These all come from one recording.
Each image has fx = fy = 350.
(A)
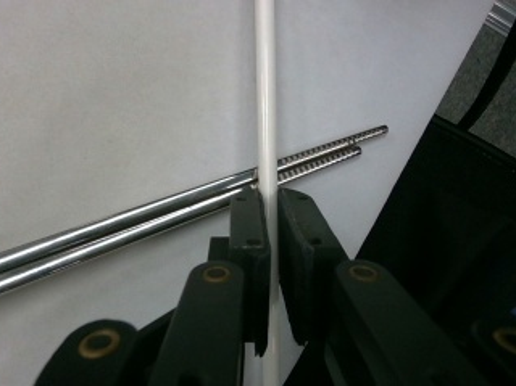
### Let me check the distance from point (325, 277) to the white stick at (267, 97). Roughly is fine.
About 67 mm.

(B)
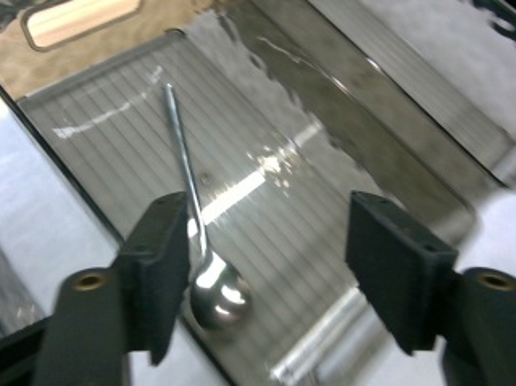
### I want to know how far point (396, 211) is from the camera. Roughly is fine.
About 91 mm.

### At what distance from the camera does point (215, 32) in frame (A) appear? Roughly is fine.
About 123 mm.

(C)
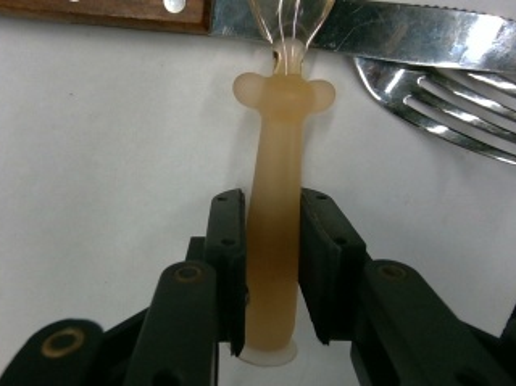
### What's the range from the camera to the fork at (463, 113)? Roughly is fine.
About 102 mm.

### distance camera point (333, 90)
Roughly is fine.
About 84 mm.

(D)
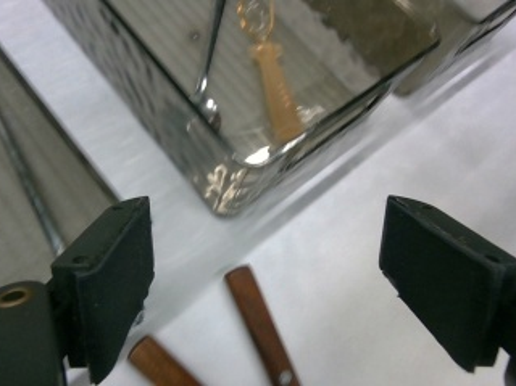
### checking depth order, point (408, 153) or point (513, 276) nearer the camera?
Point (513, 276).

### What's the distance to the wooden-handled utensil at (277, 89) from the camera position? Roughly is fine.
About 256 mm.

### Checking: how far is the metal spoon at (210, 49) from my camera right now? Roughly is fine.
About 261 mm.

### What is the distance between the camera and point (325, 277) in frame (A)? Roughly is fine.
About 76 mm.

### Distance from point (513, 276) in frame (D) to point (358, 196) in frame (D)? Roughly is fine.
About 178 mm.

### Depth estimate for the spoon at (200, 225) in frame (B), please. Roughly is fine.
About 231 mm.

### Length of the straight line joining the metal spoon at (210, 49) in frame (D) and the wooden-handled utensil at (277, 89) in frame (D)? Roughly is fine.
About 60 mm.

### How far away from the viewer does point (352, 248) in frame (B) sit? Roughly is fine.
About 103 mm.

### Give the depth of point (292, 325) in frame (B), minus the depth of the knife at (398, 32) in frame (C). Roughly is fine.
123 mm.

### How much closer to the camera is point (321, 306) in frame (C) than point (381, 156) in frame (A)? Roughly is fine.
55 mm.

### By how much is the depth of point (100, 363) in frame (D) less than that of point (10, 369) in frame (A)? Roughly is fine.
25 mm.

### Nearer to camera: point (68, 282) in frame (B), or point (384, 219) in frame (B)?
Point (68, 282) in frame (B).

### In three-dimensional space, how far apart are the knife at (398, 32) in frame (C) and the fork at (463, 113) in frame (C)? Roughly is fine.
About 30 mm.

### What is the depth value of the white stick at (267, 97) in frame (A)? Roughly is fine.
About 118 mm.

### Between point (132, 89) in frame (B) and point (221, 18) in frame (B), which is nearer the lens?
Point (132, 89) in frame (B).

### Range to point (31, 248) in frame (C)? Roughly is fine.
About 108 mm.

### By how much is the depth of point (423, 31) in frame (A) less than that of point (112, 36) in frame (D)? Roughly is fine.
42 mm.

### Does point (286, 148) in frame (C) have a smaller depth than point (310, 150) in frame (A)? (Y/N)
Y.

